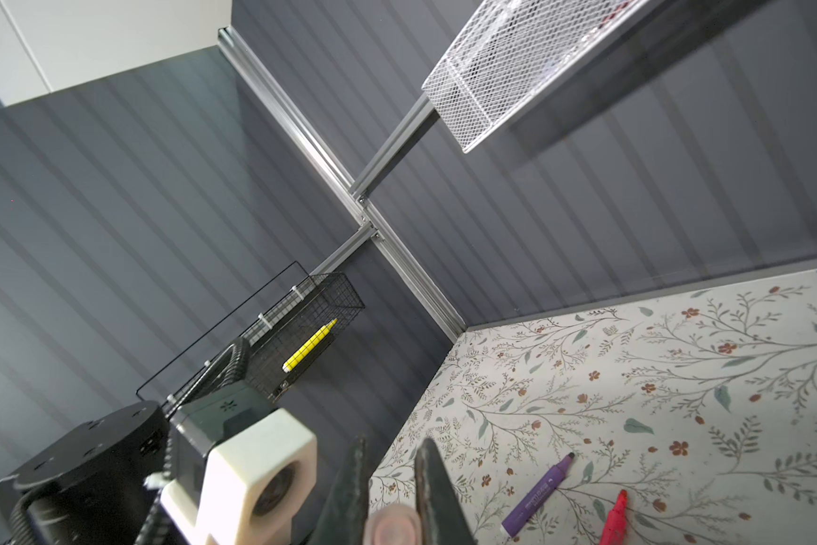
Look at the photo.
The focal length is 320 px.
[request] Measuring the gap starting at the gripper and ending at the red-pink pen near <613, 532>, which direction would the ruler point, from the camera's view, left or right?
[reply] right
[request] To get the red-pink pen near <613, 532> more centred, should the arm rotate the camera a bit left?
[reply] no
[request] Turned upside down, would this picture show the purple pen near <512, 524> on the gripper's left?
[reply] yes
